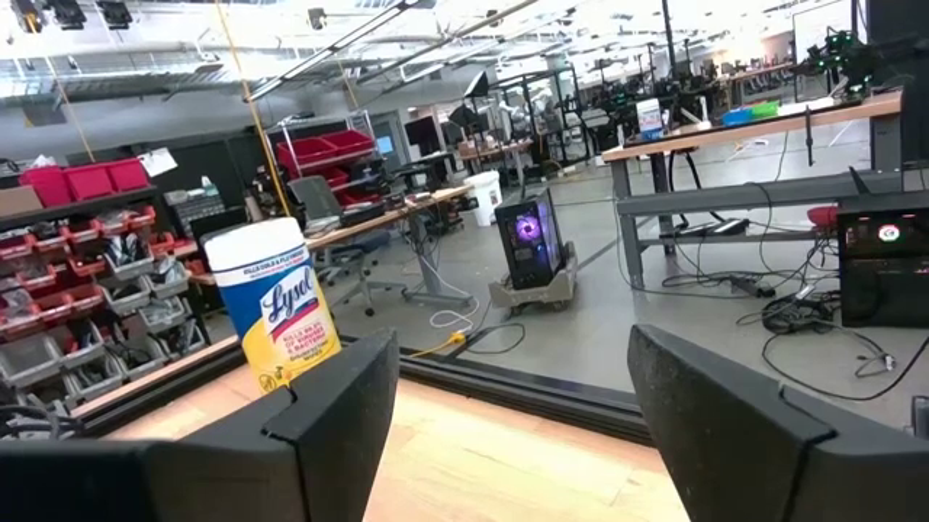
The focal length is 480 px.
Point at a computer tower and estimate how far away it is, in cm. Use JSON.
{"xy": [527, 222], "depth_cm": 250.7}
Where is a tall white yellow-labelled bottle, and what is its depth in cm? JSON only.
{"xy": [256, 254], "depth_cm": 50.5}
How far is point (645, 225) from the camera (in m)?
2.804
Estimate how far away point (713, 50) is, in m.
4.241
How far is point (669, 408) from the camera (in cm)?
8.8
